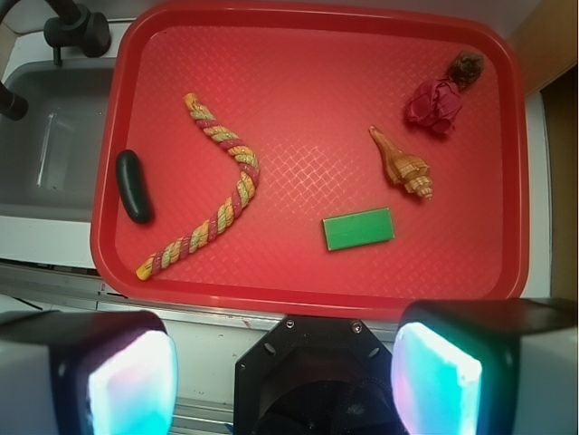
* **depth at the shell:** 26 cm
* **green block pixel:** (x=357, y=228)
* **the spot at pixel (x=293, y=196) distance from viewpoint:** 28 cm
* **depth reading for the spot at pixel (x=115, y=136):** 28 cm
* **tray pixel:** (x=298, y=81)
